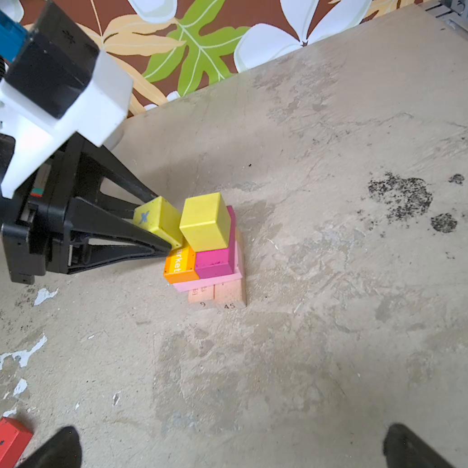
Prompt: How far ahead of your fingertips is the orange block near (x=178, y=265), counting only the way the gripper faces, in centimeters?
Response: 16.4 cm.

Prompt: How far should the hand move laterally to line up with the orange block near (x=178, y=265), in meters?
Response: Left: 0.040 m.

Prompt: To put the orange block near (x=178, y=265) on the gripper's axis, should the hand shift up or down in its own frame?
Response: Down.

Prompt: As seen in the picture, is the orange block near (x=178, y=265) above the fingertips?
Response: Yes.

